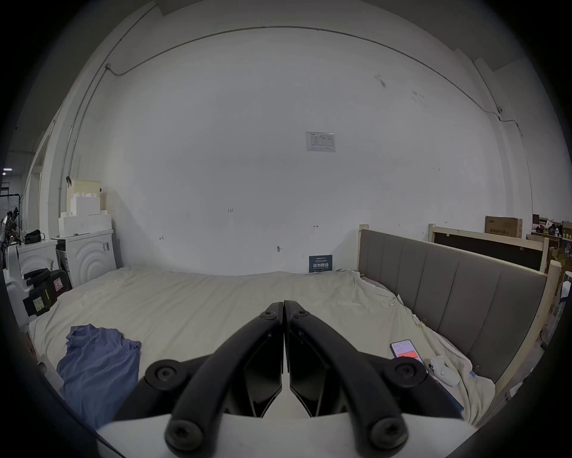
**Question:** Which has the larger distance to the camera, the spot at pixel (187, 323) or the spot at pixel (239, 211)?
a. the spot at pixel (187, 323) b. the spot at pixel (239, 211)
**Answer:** b

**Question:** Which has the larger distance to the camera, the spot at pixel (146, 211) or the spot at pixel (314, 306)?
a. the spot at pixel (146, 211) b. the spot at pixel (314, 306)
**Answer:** a

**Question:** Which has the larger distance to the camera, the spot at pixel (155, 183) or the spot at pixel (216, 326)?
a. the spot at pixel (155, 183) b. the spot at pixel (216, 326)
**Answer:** a

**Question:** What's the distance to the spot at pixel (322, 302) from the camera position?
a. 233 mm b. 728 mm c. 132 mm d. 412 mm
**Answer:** b

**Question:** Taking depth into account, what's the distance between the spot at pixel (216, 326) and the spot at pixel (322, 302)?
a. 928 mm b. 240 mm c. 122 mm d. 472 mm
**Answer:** d

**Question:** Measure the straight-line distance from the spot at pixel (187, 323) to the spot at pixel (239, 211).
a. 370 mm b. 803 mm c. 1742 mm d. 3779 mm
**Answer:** b

